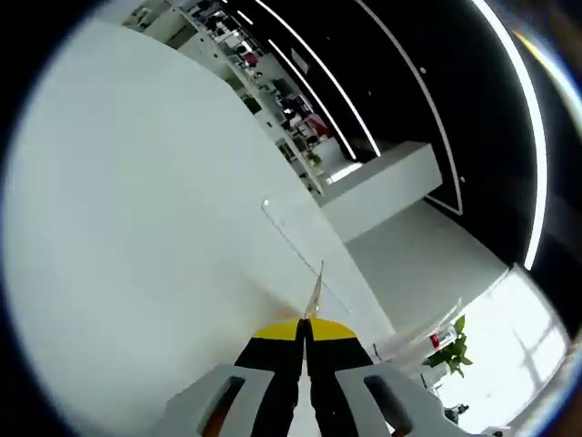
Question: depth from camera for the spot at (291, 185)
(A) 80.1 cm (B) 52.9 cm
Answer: B

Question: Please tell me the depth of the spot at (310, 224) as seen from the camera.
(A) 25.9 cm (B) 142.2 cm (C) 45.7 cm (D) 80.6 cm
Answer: C

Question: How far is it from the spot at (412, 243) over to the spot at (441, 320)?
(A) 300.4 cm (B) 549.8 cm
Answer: A

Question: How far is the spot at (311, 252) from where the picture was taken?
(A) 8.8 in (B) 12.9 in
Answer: B

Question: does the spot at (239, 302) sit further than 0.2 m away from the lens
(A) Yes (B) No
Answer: B

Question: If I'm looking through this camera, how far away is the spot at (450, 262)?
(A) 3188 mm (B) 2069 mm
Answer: B

